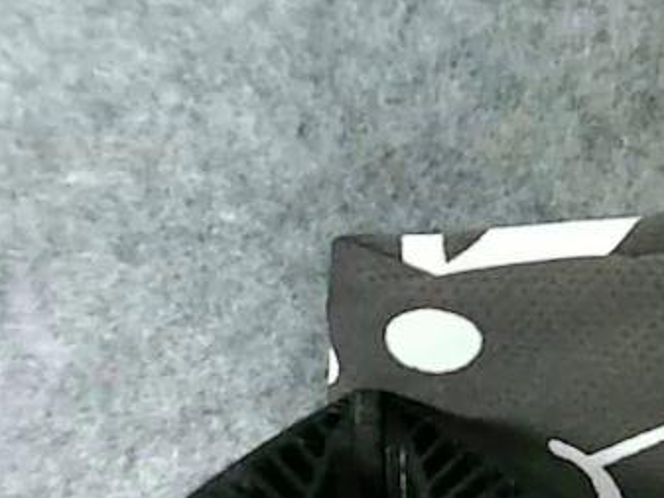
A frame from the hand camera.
(1) Guess how far the surface at (113,432) is from the lens. I need it in centimeters.
Solution: approximately 12.0 centimetres
(2) Camera-to-surface at (517,294) range in centimeters?
Solution: approximately 11.5 centimetres
(3) What is the distance between the camera and the surface at (564,166) in centimeters?
Solution: approximately 11.2 centimetres
(4) Distance of the surface at (168,233) relative to the surface at (564,166) in centimeters?
Solution: approximately 5.1 centimetres
(5) Measure the surface at (95,430) to the surface at (452,211), straight line. I need it in centimeters.
Solution: approximately 5.5 centimetres
(6) What is the distance between the camera and the surface at (241,249) in centimeters?
Solution: approximately 11.5 centimetres
(7) is the surface at (95,430) further away than 6.4 centimetres from cam
Return a boolean.
Solution: true
